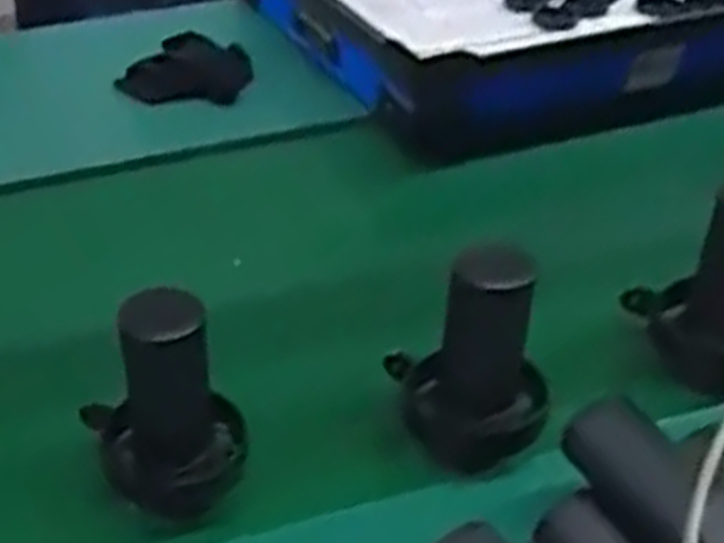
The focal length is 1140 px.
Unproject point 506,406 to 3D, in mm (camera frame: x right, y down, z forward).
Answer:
(99, 97, 829)

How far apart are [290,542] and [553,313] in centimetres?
39.3

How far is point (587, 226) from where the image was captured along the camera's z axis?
1.221m

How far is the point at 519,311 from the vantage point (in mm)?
783

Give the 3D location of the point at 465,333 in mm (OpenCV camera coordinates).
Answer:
(67, 44, 791)

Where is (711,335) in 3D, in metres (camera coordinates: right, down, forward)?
(0.261, 0.053, 0.928)

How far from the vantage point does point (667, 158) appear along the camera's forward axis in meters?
1.332

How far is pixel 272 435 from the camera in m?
0.846

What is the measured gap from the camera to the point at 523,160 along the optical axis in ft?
4.242

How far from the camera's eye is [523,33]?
1.471 meters

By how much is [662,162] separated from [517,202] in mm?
205

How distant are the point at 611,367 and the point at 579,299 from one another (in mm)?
96

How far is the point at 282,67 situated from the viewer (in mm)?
1394

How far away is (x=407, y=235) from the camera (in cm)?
108.2

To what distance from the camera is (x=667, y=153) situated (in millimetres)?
1336
